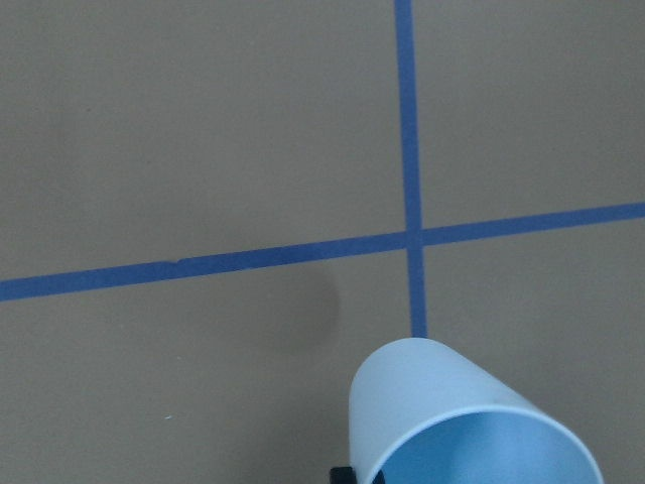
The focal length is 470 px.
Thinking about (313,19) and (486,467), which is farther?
(313,19)

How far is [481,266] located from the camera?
28.4cm

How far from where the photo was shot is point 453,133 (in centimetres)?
27.0

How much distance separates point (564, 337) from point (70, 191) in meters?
0.30

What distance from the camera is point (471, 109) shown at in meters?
0.27

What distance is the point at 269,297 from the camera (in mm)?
256

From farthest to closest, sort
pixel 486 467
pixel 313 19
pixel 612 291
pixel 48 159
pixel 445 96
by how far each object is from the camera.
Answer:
1. pixel 612 291
2. pixel 445 96
3. pixel 313 19
4. pixel 48 159
5. pixel 486 467

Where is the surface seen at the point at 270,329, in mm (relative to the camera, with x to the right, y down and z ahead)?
(-29, 47, 258)

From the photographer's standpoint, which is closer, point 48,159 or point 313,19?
point 48,159

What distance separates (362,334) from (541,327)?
0.12m

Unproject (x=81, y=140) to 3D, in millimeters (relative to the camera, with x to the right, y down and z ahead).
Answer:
(-117, -50, 227)

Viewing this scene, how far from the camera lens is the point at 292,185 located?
0.25 metres

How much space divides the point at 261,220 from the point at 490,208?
0.449ft

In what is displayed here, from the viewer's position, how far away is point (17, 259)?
0.23 meters

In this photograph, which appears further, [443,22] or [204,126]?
[443,22]

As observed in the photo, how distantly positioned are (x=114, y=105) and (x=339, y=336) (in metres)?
0.17

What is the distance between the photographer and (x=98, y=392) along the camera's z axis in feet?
0.79

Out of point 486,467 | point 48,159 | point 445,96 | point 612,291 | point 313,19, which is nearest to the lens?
point 486,467

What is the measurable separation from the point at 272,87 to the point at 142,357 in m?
0.16

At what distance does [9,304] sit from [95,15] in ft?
0.48

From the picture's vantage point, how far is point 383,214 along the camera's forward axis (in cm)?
26.6

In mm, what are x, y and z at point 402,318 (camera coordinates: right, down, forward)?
(47, 44, 276)

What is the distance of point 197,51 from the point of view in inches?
9.23
